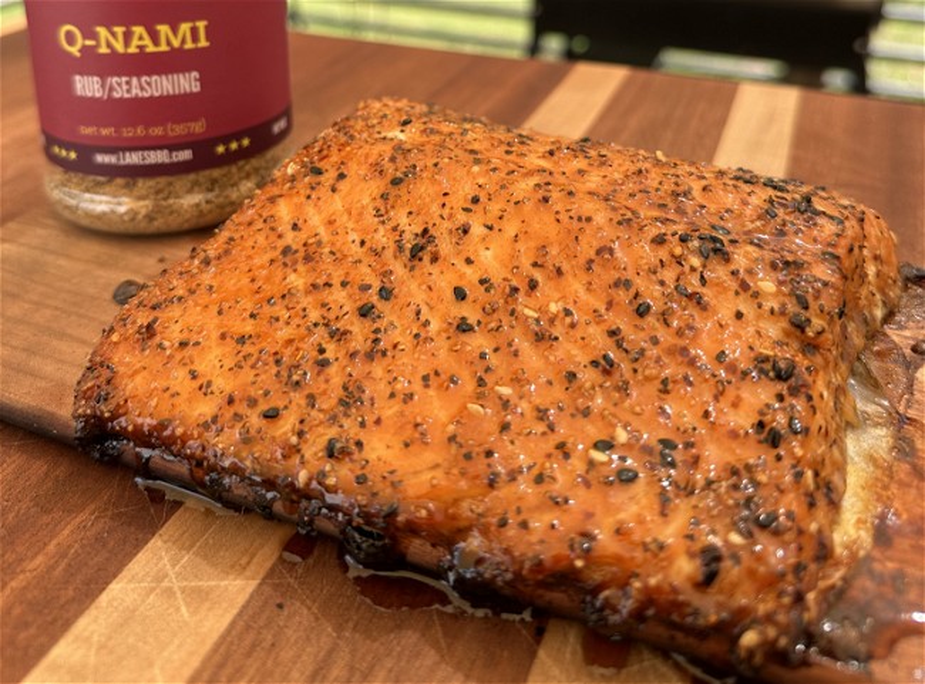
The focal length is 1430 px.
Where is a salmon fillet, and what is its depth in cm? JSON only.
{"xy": [524, 373], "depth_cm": 32.6}
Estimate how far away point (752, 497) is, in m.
0.308
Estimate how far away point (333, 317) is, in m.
0.345
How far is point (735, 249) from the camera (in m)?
0.338
